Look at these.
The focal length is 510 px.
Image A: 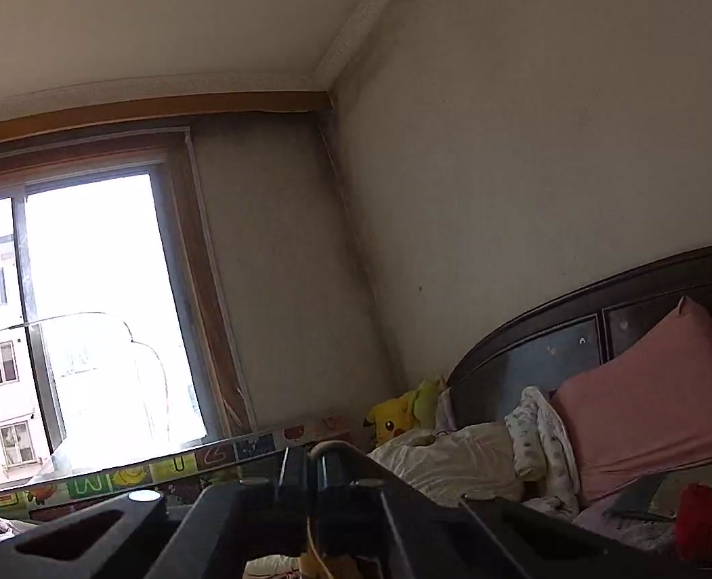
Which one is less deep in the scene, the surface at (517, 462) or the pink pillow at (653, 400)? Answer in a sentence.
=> Of the surface at (517, 462) and the pink pillow at (653, 400), the one in front from the camera's view is the pink pillow at (653, 400).
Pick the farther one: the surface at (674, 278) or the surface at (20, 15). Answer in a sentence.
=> Comparing the surface at (20, 15) and the surface at (674, 278), the more distant object is the surface at (20, 15).
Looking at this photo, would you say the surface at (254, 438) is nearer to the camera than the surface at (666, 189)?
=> no
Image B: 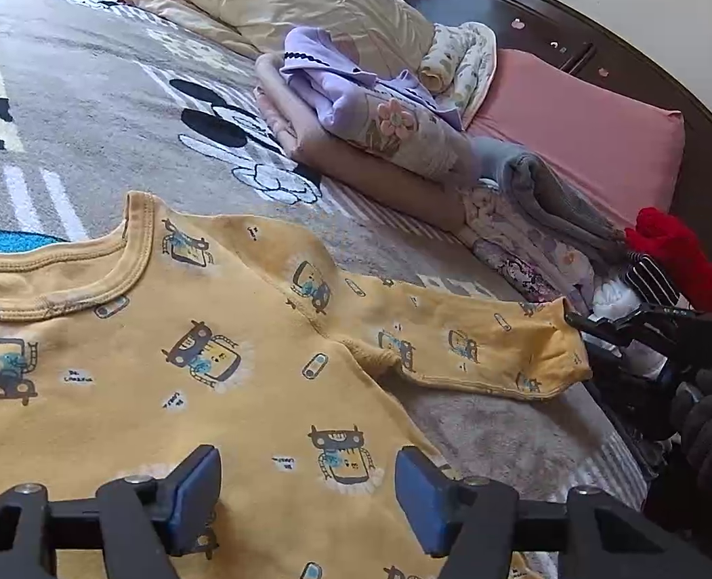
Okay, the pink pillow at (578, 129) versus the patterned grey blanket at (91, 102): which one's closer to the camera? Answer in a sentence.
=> Of the two, the pink pillow at (578, 129) and the patterned grey blanket at (91, 102), the one nearest the camera is the patterned grey blanket.
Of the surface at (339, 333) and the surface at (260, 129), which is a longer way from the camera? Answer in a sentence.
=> Between the surface at (339, 333) and the surface at (260, 129), the greater distance from the camera belongs to the surface at (260, 129).
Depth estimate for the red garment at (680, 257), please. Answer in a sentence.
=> The camera is separated from the red garment at (680, 257) by 1.7ft.
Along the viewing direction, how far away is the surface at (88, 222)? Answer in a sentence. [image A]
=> Along the camera's viewing axis, the surface at (88, 222) is 6.7ft out.
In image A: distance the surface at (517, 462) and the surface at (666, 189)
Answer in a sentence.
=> From the surface at (517, 462) to the surface at (666, 189) it is 2.7ft.
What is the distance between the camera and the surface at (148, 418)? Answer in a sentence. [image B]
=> Looking through the camera, the surface at (148, 418) is about 0.5ft away.
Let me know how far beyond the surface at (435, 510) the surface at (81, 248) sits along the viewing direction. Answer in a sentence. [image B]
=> The depth of the surface at (81, 248) exceeds that of the surface at (435, 510) by 0.4ft.
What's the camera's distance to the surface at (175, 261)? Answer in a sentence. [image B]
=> The distance between the lens and the surface at (175, 261) is 0.8ft.
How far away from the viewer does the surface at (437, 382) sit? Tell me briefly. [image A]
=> Measured from the camera, the surface at (437, 382) is 6.2ft away.
